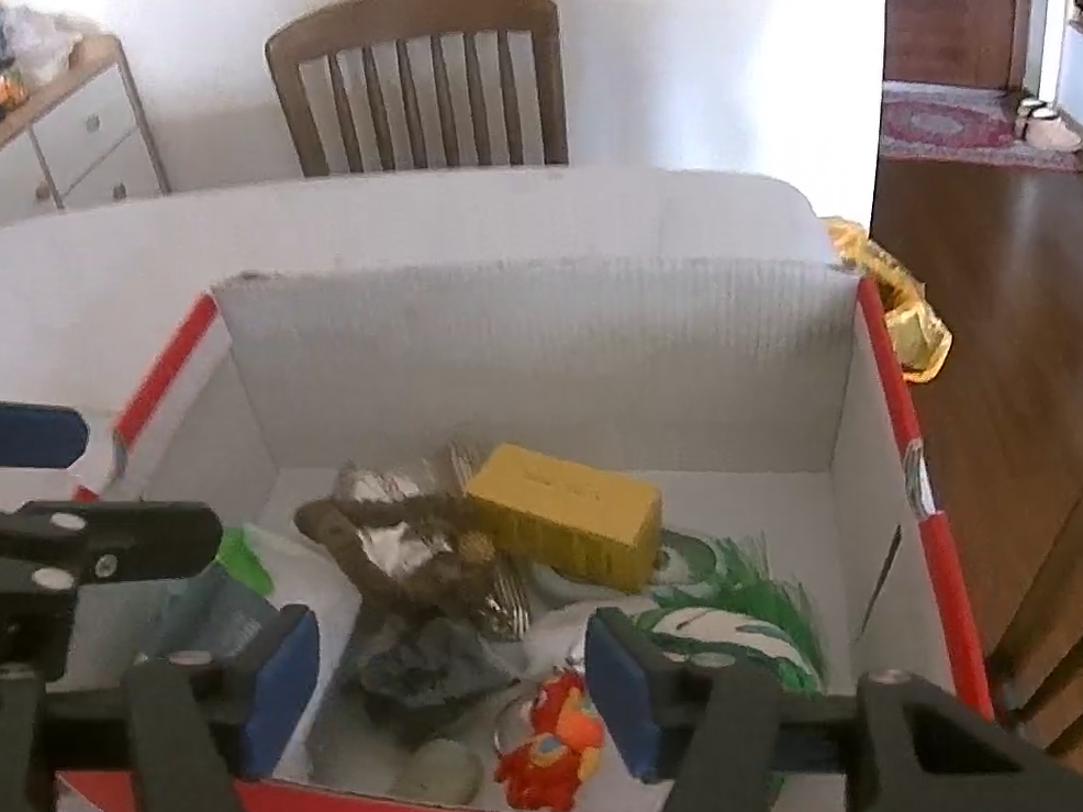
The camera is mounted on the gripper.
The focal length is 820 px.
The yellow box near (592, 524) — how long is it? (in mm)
Approximately 76 mm.

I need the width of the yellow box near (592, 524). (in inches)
About 1.6 in, judging by the image.

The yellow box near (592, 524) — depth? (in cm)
The camera is 29.3 cm from the yellow box near (592, 524).

